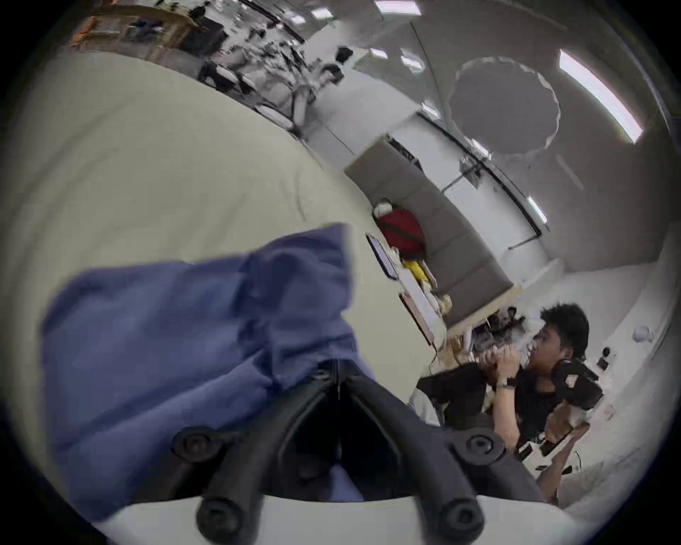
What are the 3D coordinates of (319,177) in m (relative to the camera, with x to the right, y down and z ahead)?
(-0.074, -0.325, 0.637)

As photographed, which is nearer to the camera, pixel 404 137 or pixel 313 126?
pixel 313 126

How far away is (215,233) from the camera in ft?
0.58

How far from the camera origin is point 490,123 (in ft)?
2.78

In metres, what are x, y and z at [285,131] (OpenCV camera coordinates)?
(-0.277, -0.711, 0.823)

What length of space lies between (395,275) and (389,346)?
1.001 ft

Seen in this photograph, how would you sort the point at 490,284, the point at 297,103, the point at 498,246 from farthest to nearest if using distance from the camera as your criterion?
the point at 498,246
the point at 297,103
the point at 490,284

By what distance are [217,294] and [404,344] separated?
34.6 cm

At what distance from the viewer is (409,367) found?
1.068ft

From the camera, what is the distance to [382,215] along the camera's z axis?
0.89 m

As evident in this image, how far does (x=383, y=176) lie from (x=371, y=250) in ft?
2.25

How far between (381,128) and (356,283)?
2.82 m

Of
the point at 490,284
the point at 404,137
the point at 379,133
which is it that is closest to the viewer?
the point at 490,284

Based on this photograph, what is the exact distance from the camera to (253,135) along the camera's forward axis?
44.4 cm

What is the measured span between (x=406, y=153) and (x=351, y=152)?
188.7cm

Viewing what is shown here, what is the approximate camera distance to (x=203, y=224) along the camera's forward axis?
17.1 cm

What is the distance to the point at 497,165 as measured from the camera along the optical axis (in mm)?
4322

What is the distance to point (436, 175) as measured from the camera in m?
5.52

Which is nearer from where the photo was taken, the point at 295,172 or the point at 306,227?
the point at 306,227

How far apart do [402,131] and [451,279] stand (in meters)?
7.76

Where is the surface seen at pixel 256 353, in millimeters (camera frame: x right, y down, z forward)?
(-54, 51, 116)

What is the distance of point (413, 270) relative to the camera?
764 millimetres
